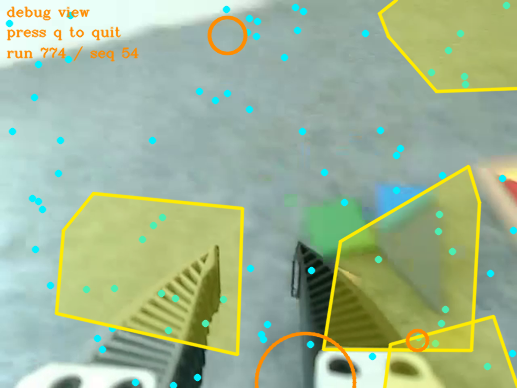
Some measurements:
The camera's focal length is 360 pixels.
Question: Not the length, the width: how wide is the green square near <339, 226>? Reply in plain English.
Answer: To fit around the green square near <339, 226>, the fingers should spread 33 millimeters.

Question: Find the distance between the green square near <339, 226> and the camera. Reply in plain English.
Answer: The green square near <339, 226> lies at roughly 209 millimeters from the camera.

